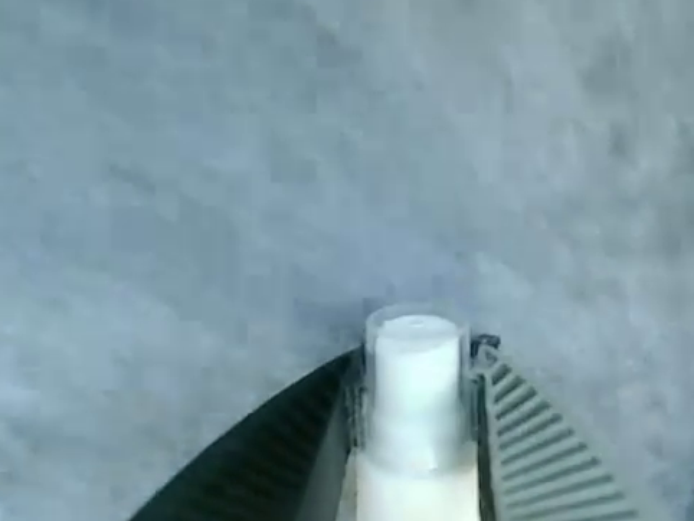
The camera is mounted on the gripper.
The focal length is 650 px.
Say whether pixel column 123, row 85 is located less than 0.049m from the camera that shot this.
Nope
Can you estimate how far pixel column 544, row 89 is from pixel column 123, row 85? Round it.
0.07m
What depth does the camera see pixel column 544, row 89 at? Round it.
0.10m
What's the length of the vector from pixel column 169, row 262 to pixel column 363, row 66? Round it.
0.05m
What depth would a depth sensor at the camera report for pixel column 363, row 66? Round it.
0.11m
How far from the camera would you say pixel column 228, row 98 is? Round it.
0.11m
